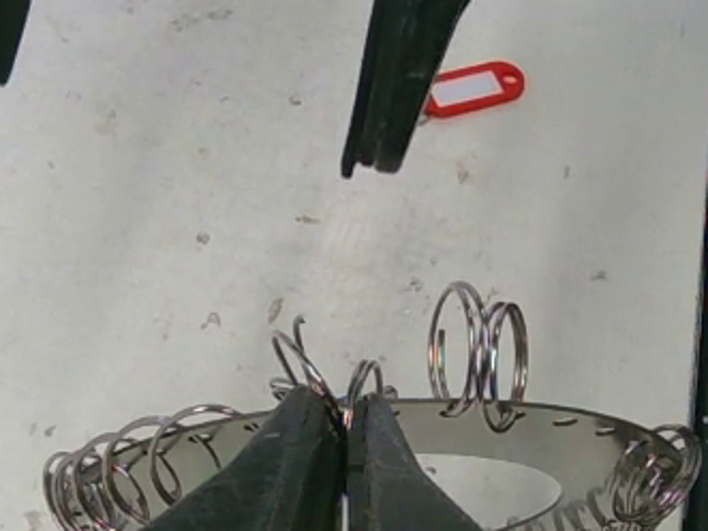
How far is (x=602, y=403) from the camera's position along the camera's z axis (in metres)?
0.329

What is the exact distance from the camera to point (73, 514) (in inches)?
7.48

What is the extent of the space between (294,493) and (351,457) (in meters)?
0.019

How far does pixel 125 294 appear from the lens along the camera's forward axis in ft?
1.186

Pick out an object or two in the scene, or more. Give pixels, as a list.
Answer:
- keyring (585, 431)

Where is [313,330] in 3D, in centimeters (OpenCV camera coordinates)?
(-1.5, 2.5, 35.0)

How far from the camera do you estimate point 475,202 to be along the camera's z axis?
0.376 m

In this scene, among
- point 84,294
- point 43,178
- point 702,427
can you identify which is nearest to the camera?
point 702,427

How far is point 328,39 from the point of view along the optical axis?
0.425m

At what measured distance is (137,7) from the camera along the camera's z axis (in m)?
0.441

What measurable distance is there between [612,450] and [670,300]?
0.597ft

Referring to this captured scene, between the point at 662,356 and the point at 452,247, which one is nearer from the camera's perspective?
the point at 662,356

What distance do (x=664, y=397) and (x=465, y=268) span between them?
8.8 cm

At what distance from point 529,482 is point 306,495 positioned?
0.221m

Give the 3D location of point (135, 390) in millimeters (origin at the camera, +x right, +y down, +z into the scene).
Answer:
(-80, 46, 340)

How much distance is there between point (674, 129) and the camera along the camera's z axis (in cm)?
39.1

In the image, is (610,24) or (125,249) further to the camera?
(610,24)

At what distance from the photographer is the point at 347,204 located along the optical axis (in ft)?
1.241
